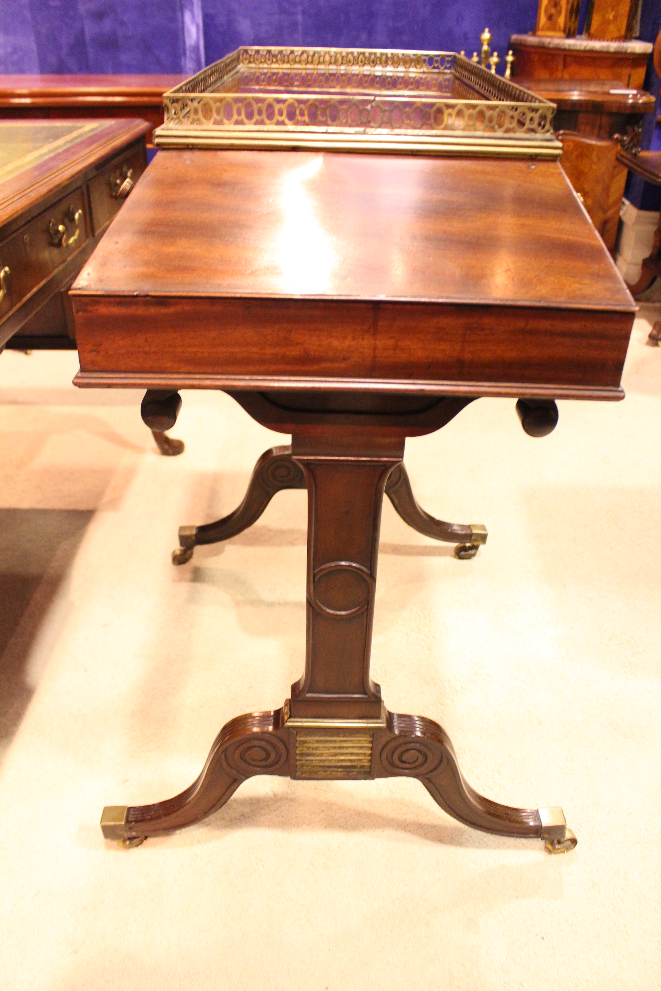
Q: Compute the depth of the carved oval medallion at column 342, row 589 in camera coordinates.
A: 163cm or so.
Q: I need the width of the carved oval medallion at column 342, row 589.
A: 8cm wide.
Q: Depth-wise, which is further back, the marble top at column 582, row 44 or the mahogany table top at column 354, row 276?
A: Farther: the marble top
